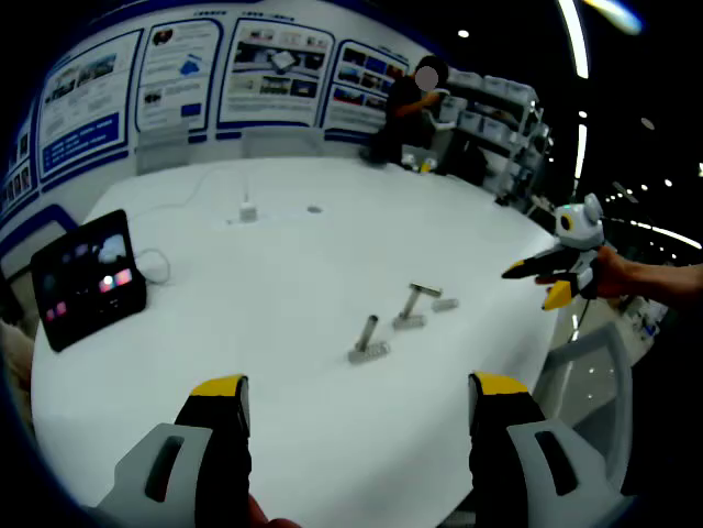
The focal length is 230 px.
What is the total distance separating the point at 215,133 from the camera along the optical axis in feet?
4.860

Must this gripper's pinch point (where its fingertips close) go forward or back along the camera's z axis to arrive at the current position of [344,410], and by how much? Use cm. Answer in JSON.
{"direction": "forward", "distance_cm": 9.6}

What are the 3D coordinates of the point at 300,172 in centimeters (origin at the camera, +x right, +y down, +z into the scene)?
(-20.5, -36.3, 80.6)

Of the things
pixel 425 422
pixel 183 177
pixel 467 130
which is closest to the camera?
pixel 425 422

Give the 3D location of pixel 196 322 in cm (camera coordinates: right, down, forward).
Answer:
(-20.5, 6.9, 24.5)

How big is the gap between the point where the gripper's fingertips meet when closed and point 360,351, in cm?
16.6

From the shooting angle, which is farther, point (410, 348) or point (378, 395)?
point (410, 348)

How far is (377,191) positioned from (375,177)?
211 mm

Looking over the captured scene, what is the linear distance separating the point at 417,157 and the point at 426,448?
1.670 metres

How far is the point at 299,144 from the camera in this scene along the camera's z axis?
3.298ft

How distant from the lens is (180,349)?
0.686 feet

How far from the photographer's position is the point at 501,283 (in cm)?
49.2

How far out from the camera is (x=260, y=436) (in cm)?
16.8

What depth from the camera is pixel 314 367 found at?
0.246 m

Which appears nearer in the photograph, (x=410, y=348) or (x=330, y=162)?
(x=410, y=348)

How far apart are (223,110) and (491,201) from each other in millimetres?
2186

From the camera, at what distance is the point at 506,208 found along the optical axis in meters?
1.336

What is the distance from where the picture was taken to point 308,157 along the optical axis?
103.5 cm

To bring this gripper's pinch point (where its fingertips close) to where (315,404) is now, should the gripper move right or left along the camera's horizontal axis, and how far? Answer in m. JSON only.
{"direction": "left", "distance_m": 0.044}

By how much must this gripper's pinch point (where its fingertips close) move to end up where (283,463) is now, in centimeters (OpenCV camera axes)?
(-6.9, 12.1, 3.6)

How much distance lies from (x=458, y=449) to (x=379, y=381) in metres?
0.131

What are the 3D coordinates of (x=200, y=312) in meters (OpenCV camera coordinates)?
(-0.206, 0.058, 0.258)

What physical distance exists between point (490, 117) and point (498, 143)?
147.0 centimetres

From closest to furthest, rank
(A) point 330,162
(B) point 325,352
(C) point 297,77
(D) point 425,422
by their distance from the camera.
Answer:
(D) point 425,422 < (B) point 325,352 < (A) point 330,162 < (C) point 297,77

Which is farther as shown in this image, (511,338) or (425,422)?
(511,338)

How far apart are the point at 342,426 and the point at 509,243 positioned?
84.8cm

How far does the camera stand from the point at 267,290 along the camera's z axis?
1.052 ft
